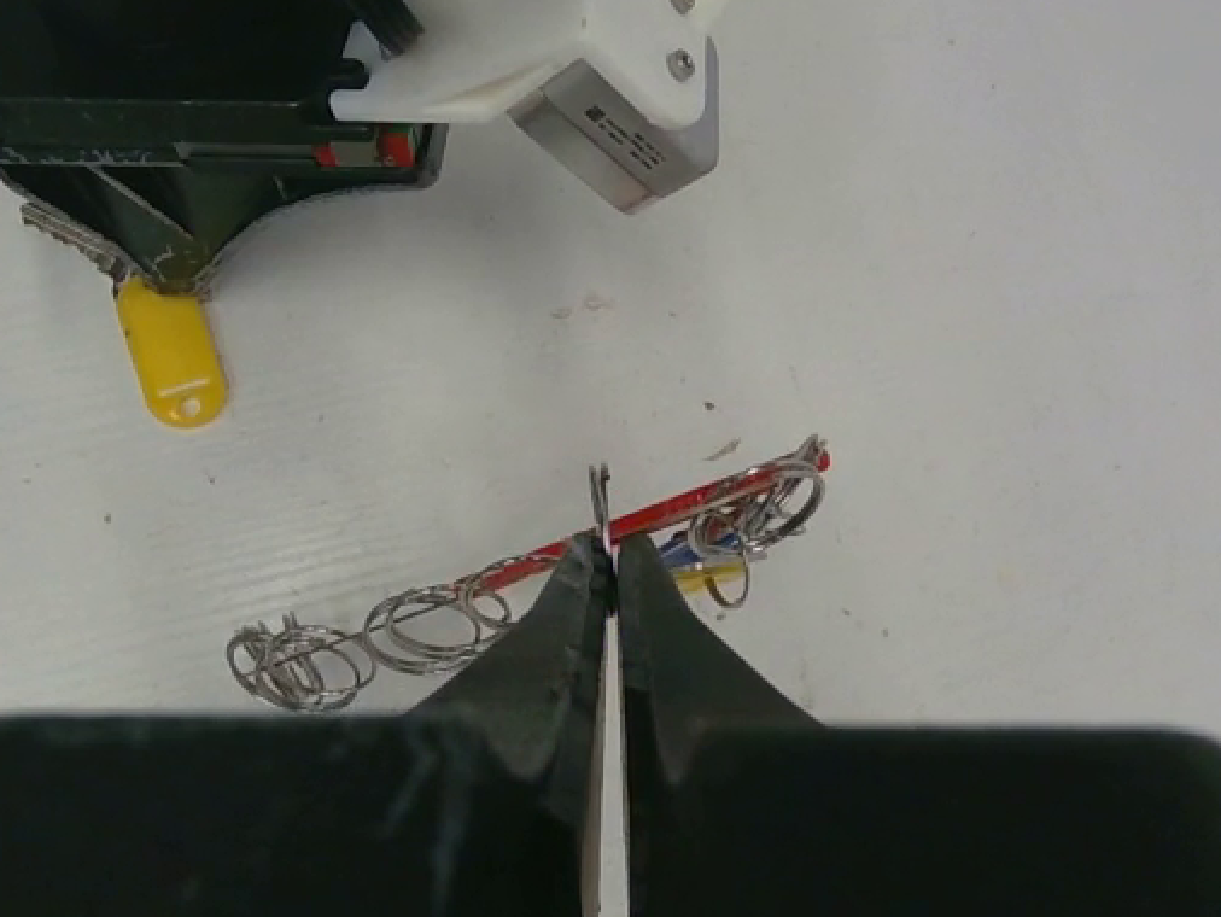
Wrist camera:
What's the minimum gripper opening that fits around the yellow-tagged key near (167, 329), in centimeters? approximately 2.2 centimeters
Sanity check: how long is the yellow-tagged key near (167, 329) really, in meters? approximately 0.041 meters
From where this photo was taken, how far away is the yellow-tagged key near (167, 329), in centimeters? approximately 27.6 centimeters
